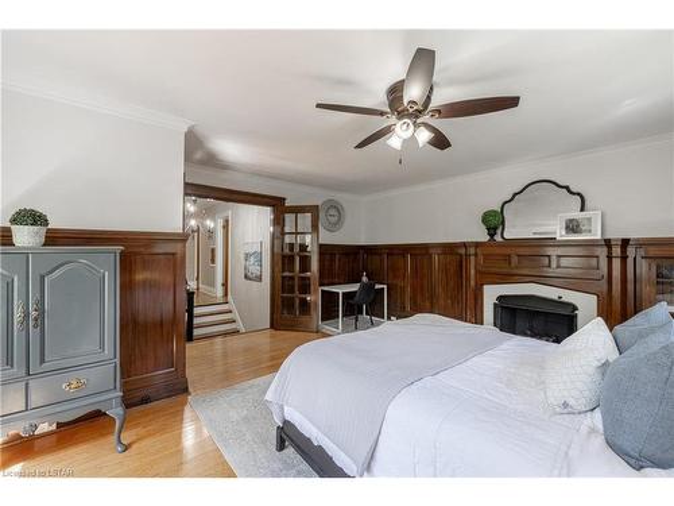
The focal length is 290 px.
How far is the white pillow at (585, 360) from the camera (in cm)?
115.1
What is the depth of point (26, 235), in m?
1.706
